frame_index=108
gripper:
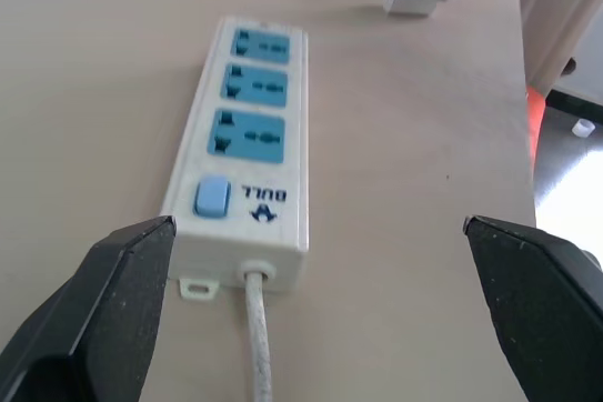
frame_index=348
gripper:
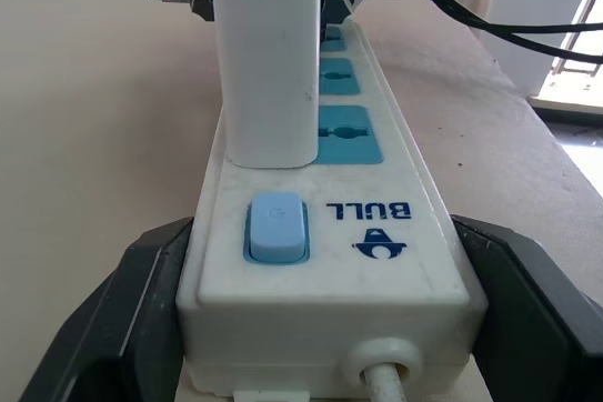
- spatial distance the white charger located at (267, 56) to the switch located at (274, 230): 4 cm
